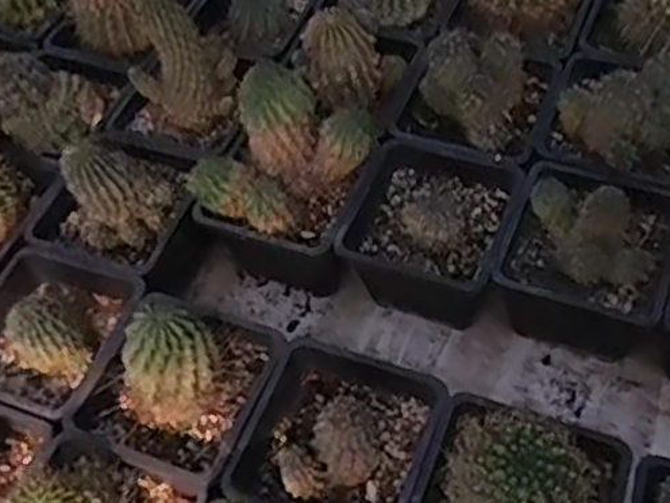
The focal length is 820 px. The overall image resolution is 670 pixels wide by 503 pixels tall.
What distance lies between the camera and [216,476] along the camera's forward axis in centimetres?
63.5

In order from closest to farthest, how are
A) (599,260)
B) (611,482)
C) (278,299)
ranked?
(611,482), (599,260), (278,299)

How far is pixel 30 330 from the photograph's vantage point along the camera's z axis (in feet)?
2.290

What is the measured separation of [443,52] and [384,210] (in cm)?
15.7

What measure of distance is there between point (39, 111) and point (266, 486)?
1.413 ft

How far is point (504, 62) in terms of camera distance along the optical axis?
30.41 inches

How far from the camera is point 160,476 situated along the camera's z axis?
2.124ft

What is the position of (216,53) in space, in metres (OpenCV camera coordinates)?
(-0.119, -0.199, 0.837)

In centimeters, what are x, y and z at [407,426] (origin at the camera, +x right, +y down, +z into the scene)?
(5.9, 14.2, 66.7)

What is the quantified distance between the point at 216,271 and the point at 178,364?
248 millimetres

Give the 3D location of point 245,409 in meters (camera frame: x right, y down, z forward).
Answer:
(-0.071, 0.124, 0.655)

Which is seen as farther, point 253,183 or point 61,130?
point 61,130

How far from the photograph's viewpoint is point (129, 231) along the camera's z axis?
0.767 m

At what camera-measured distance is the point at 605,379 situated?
0.741 metres

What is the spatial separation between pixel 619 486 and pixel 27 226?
56.7 centimetres

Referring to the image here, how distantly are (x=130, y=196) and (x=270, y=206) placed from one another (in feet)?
0.462

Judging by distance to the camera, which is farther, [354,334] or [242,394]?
[354,334]

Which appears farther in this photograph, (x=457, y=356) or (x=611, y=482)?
(x=457, y=356)

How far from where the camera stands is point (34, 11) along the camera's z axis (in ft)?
3.195

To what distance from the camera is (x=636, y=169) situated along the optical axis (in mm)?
710

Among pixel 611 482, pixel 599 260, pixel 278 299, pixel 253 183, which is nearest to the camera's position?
pixel 611 482

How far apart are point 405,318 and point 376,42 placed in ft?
0.888

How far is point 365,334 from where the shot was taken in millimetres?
804
